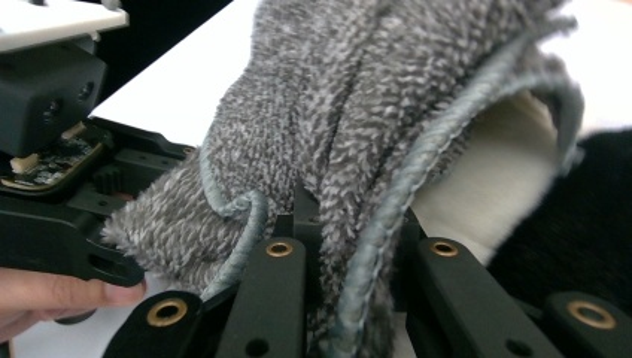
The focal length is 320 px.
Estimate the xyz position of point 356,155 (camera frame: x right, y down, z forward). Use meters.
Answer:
(0.010, -0.006, 0.076)

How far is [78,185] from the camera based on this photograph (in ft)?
0.418

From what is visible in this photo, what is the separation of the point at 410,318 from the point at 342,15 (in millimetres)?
80

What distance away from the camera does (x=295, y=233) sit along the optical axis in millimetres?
80

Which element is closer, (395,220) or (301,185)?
(395,220)

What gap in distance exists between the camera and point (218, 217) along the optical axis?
110 mm

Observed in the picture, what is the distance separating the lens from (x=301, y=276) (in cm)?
6.5

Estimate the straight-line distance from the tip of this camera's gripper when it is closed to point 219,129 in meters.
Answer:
0.052

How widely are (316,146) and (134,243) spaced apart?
7.9 centimetres

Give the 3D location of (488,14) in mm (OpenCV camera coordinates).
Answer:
(39, -37, 72)

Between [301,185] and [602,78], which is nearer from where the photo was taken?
[301,185]

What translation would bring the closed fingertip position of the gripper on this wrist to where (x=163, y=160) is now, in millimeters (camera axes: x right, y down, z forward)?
(-81, -18, 42)

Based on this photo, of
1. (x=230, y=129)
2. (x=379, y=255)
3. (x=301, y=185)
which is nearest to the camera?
(x=379, y=255)

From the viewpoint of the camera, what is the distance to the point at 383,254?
0.071 meters

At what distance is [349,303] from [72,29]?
12.9 centimetres

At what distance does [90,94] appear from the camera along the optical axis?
0.129m

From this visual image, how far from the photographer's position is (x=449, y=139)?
0.240ft

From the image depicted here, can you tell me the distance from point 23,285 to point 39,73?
0.084 m

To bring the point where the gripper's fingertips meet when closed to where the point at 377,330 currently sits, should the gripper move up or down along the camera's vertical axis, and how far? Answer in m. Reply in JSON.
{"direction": "down", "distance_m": 0.025}

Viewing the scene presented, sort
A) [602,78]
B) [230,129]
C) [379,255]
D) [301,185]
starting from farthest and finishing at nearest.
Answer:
[602,78]
[230,129]
[301,185]
[379,255]

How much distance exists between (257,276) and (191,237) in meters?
0.048

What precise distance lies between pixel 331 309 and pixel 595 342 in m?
0.047

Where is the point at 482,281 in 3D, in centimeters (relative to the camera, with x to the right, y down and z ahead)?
(3.3, 2.0, 6.3)

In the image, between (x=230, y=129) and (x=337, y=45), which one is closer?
(x=337, y=45)

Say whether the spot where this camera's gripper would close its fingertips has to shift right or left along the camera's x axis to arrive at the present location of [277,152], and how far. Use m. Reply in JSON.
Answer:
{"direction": "left", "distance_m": 0.020}

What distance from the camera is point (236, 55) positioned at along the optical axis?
34.0cm

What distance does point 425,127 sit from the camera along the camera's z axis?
75mm
